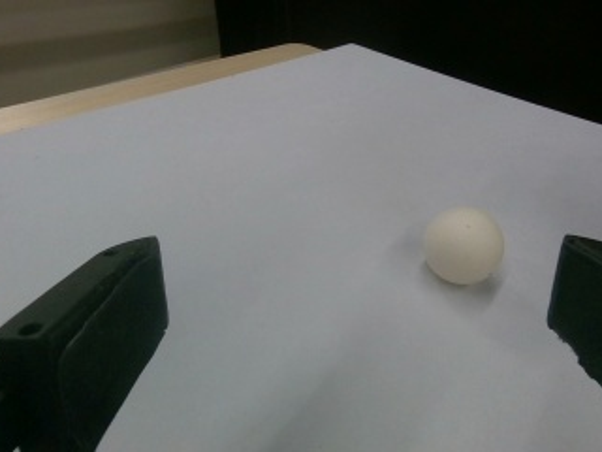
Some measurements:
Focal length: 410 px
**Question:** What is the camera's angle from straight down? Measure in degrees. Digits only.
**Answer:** 50

